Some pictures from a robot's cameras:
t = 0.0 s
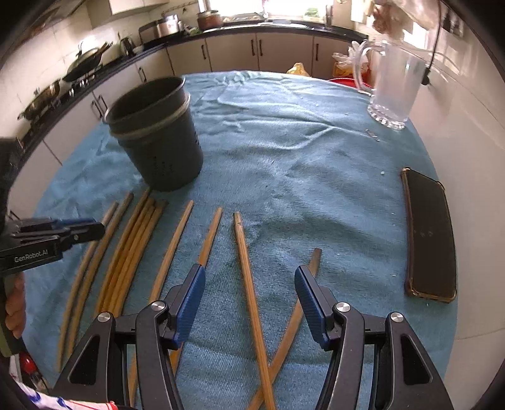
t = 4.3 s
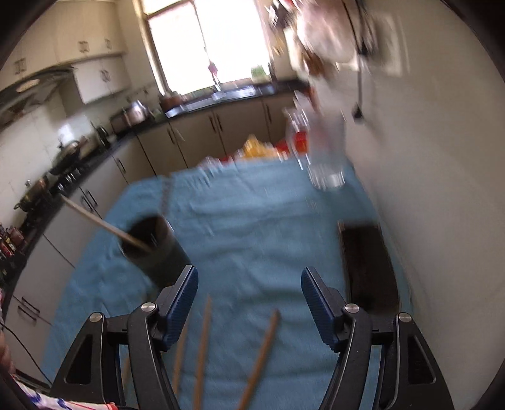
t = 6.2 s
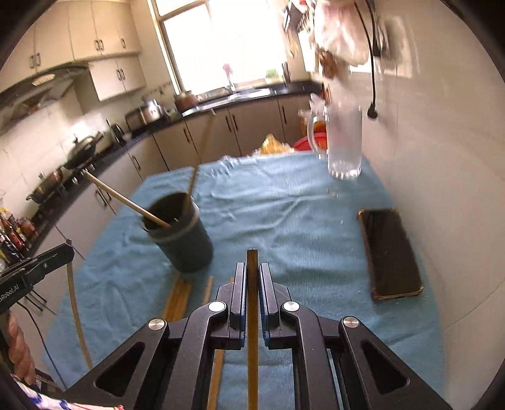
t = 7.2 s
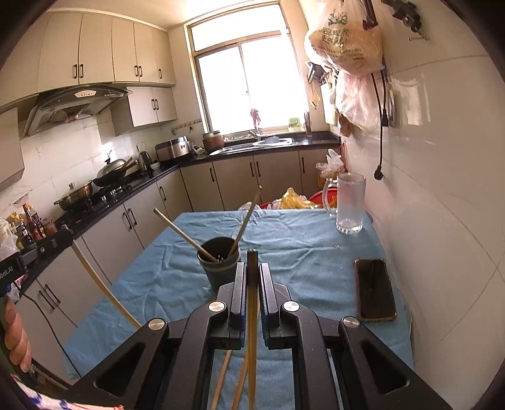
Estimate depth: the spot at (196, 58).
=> 165.7 centimetres.
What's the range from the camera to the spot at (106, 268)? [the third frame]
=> 32.9 centimetres.
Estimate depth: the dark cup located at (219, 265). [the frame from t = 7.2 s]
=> 33.6 centimetres.
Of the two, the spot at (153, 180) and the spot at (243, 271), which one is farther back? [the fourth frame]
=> The spot at (153, 180).
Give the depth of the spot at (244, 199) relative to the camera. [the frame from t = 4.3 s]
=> 40.9 centimetres.
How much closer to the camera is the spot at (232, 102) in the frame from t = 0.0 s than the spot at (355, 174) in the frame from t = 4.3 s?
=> 11.8 centimetres.
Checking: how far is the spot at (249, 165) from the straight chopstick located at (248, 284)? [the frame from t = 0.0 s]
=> 12.6 centimetres.
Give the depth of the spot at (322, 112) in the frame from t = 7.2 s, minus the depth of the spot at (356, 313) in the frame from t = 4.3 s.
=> 149.7 centimetres.
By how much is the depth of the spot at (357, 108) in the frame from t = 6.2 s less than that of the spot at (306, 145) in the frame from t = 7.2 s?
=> 107.6 centimetres.
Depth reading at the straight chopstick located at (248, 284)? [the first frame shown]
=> 14.0 centimetres.
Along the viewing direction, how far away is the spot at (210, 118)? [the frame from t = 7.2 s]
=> 205.0 centimetres.
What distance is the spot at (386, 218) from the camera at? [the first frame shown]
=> 16.1 centimetres.
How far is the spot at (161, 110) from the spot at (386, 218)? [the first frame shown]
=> 22.7 centimetres.
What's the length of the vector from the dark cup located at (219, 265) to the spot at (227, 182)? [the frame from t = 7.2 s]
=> 142.2 centimetres.
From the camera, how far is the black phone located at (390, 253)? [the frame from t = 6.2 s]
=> 21.8 centimetres.
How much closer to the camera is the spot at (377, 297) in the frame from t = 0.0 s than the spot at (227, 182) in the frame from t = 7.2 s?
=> 156.6 centimetres.
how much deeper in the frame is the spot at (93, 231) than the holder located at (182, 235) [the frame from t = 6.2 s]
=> 65.1 centimetres.
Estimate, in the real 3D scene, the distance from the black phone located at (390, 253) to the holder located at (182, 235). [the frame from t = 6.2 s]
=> 28.8 centimetres.
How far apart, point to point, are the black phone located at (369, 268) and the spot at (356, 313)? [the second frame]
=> 20.7 centimetres.
